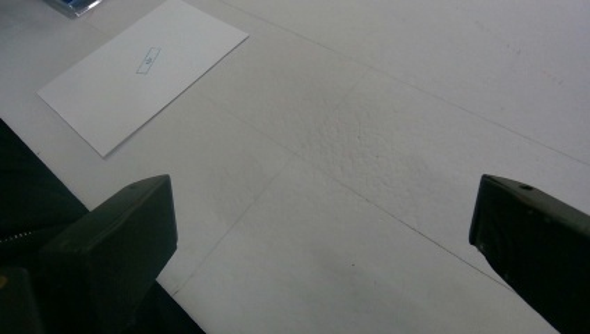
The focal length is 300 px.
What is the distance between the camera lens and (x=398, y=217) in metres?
0.17

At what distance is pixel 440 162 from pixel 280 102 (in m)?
0.11

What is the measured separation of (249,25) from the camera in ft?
0.86

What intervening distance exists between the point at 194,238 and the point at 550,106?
0.796ft

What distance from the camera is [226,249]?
171 mm

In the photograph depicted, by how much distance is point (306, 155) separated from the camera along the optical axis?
7.67 inches

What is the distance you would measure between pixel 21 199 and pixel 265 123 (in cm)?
16.3

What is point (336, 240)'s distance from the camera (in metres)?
0.17

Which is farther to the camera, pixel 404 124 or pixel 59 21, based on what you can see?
pixel 59 21

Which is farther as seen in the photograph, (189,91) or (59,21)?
(59,21)

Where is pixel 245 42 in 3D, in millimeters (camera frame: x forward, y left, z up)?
(251, 41, 103)

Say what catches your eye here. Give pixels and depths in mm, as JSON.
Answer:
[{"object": "white sheet", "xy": [138, 68], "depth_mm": 248}]

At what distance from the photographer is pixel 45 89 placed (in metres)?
0.25

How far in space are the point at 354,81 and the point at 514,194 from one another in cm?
16.2

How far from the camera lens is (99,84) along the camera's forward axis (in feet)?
0.80

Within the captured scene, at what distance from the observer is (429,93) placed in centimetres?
21.0

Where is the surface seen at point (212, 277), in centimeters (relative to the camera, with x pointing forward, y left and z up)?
(16.4, 4.5, -6.1)

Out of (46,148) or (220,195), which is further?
(46,148)
